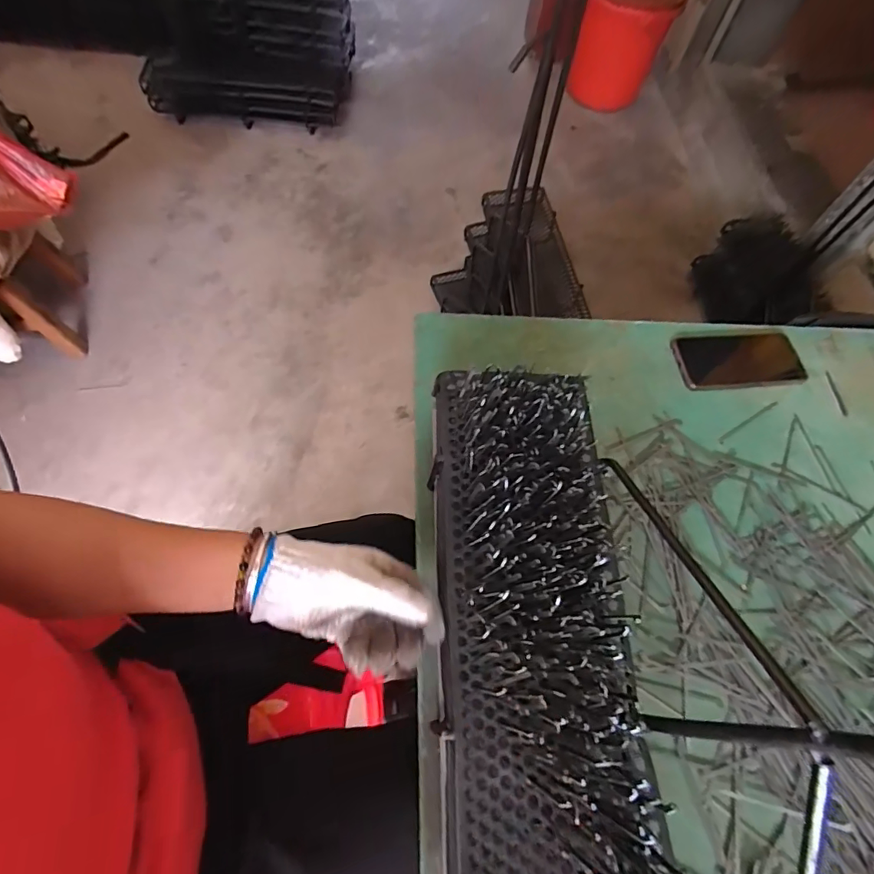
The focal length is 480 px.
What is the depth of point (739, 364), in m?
0.616
